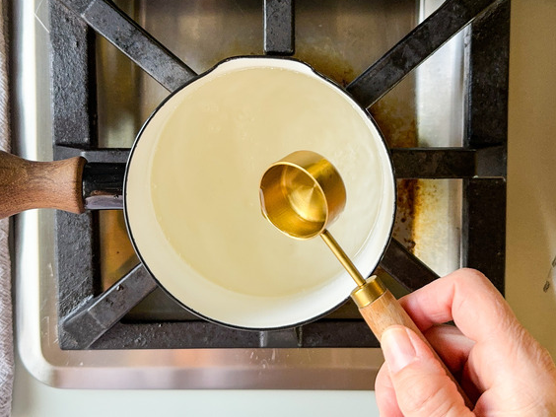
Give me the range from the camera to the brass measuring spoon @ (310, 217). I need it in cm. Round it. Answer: 37
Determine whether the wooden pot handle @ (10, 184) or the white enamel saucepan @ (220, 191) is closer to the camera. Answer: wooden pot handle
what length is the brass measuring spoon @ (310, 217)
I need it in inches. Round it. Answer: 6
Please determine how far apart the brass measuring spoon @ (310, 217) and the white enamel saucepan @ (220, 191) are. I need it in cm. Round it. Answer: 7
